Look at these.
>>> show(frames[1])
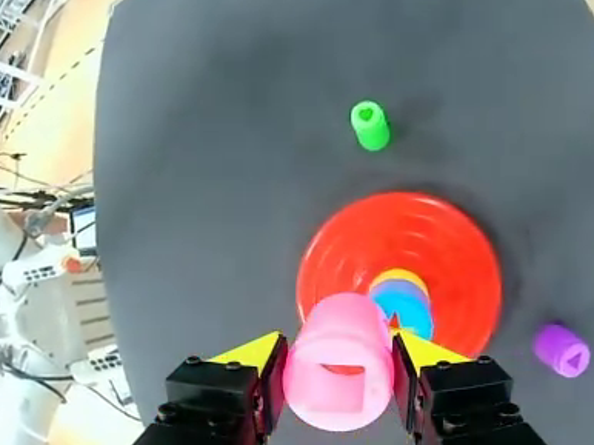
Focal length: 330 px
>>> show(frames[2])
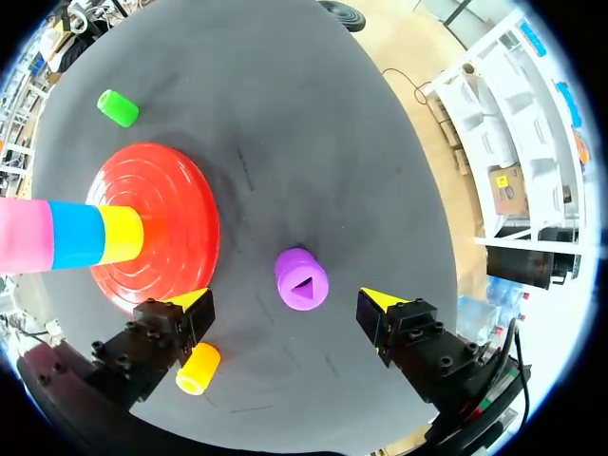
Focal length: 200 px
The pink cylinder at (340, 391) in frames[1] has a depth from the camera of 8.3 cm.
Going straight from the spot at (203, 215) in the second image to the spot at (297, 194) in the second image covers 7.8 cm.
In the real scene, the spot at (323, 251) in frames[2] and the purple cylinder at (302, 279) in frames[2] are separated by 5.8 cm, point to point.
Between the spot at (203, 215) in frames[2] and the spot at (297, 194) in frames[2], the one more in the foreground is the spot at (203, 215) in frames[2].
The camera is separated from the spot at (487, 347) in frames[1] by 23.1 cm.
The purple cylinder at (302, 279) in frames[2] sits 11.5 cm from the camera.
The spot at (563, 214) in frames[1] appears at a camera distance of 21.2 cm.
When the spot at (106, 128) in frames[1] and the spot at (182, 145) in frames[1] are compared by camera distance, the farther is the spot at (106, 128) in frames[1].
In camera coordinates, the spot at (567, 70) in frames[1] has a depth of 20.9 cm.
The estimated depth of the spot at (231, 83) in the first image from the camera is 33.1 cm.
